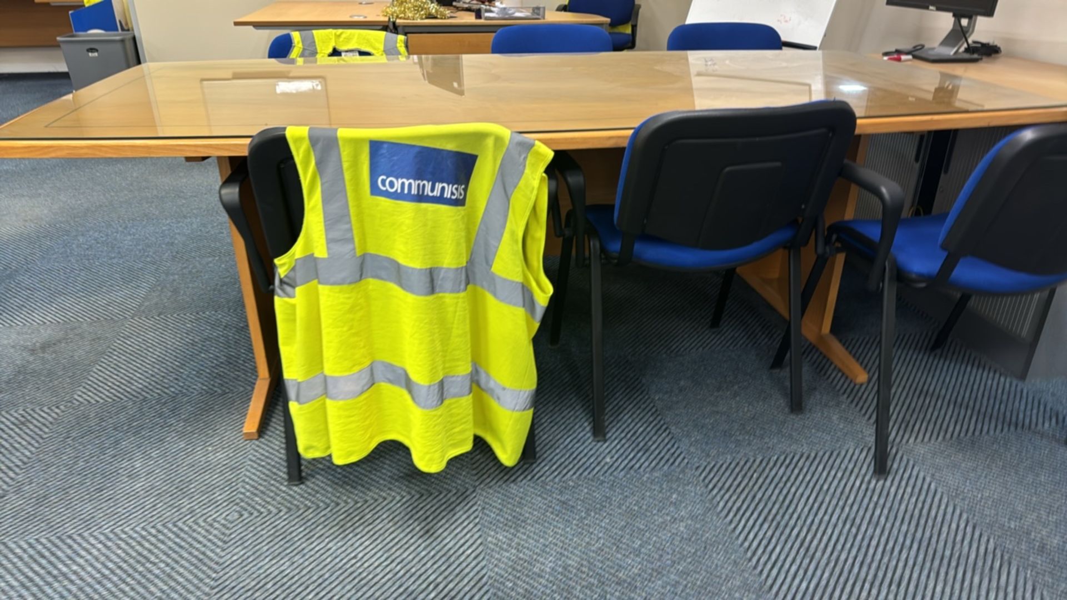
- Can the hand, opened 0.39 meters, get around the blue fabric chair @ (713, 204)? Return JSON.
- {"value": false}
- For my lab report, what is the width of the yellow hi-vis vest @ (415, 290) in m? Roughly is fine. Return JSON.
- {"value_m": 0.6}
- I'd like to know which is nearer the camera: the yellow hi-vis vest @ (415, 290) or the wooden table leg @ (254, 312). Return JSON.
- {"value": "yellow hi-vis vest"}
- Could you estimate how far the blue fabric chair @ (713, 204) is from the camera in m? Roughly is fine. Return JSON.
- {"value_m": 1.6}
